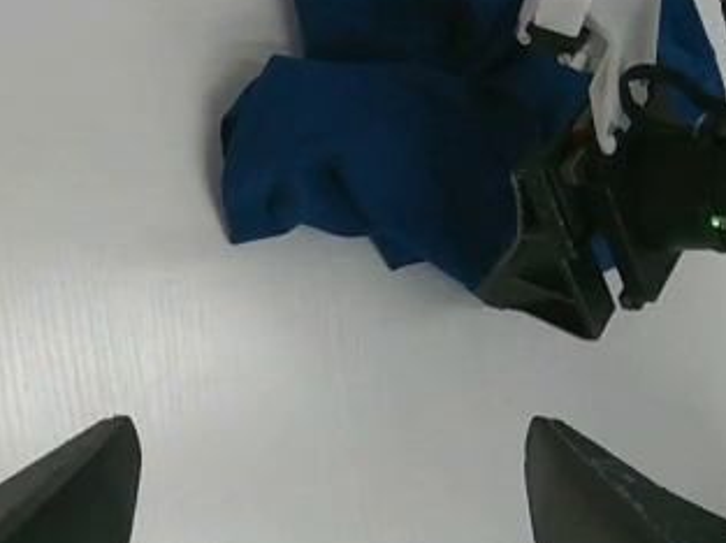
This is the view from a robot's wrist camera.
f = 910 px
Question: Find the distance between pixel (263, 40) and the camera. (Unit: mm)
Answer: roughly 484 mm

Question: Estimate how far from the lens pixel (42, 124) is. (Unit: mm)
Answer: roughly 415 mm

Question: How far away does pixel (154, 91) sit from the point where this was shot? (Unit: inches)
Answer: roughly 17.6 in

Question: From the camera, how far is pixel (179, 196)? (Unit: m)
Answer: roughly 0.451 m

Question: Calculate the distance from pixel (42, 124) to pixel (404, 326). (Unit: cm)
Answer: roughly 22.4 cm

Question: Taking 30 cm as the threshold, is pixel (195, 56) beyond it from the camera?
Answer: yes

